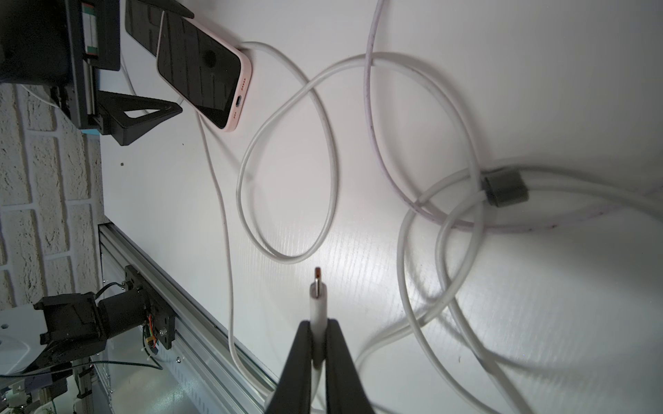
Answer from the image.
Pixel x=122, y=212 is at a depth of 20 inches.
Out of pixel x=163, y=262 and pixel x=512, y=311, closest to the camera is pixel x=512, y=311.
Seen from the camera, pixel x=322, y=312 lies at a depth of 3 inches.
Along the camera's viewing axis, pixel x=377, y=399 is 7 inches out.
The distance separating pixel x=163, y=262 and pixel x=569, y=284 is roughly 19 inches.
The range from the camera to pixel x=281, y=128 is 8 inches.
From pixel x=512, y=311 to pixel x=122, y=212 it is 25 inches.
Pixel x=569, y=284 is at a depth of 5 inches.
